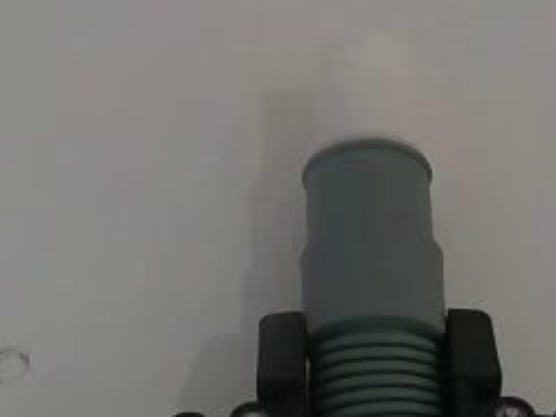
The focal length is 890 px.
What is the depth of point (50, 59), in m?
0.246
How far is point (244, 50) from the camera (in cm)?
24.6
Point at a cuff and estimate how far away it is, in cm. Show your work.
Position in the image: (368, 233)
Edges: (307, 235), (433, 235)
Apparent size = 433 - 307 = 126 px
Real size ≈ 2.5 cm
Distance = focal length * real size / apparent size = 890 * 2.5 / 126 = 17.7 cm
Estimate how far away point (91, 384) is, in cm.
19.7
